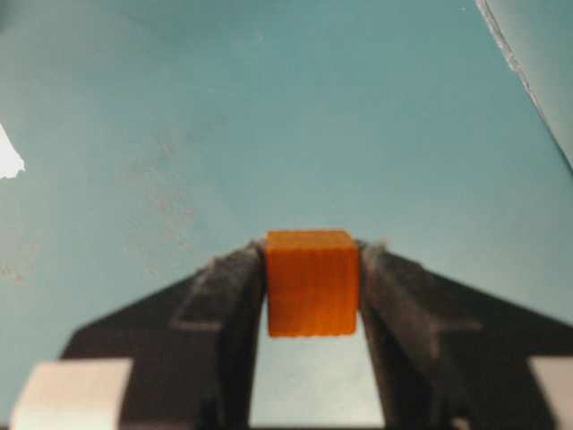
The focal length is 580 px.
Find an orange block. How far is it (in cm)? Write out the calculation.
Location: (313, 264)
Edges: (311, 230), (313, 334)
Apparent size = sqrt((313 - 311)**2 + (334 - 230)**2) = 104 px
True size ~ 2.7 cm
Distance = focal length * true size / apparent size = 580 * 2.7 / 104 = 15.1 cm
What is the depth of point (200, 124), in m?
0.345
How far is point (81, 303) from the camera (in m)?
0.353
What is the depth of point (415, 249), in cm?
36.9
